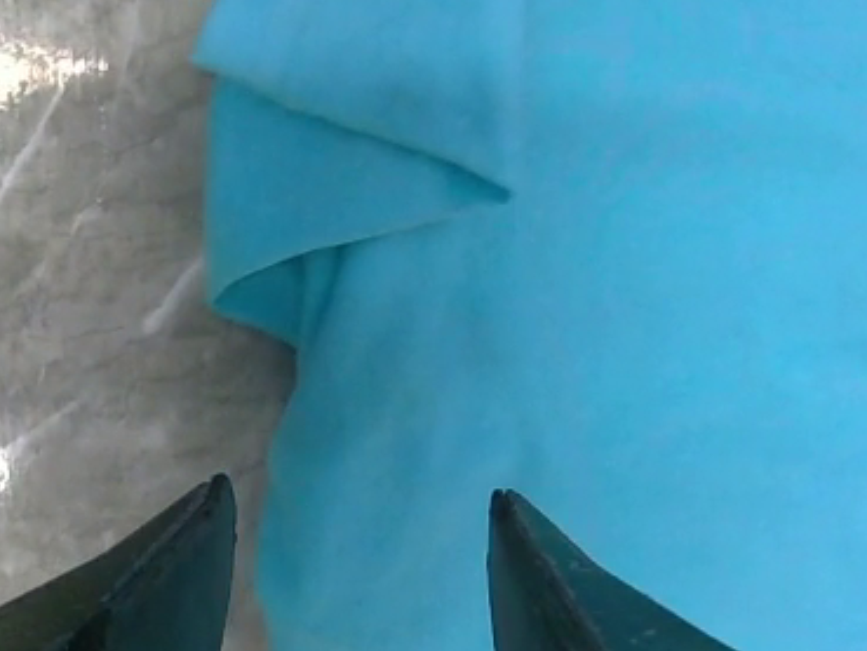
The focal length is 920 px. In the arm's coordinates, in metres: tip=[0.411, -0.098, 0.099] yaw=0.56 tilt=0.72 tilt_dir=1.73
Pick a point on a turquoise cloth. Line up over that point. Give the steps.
Turquoise cloth: pixel (684, 179)
Spot straight below the gripper: (264, 395)
Gap right in the image ~ 0.113 m
Gap up in the image ~ 0.053 m
Image right, in the arm's axes = (cos(yaw), sin(yaw)) = (cos(0.56), sin(0.56)) = (0.847, 0.531)
Image up, in the arm's axes = (-sin(yaw), cos(yaw)) = (-0.531, 0.847)
Move = gap right * image right + gap up * image up = 0.113 * (0.847, 0.531) + 0.053 * (-0.531, 0.847) = (0.068, 0.105) m
Goal = tip + move = (0.411, -0.098) + (0.068, 0.105) = (0.479, 0.007) m
Distance to move = sqrt(0.068**2 + 0.105**2) = 0.125 m
Lined up before the move (within 0.02 m)? 0.125 >= 0.02, so no
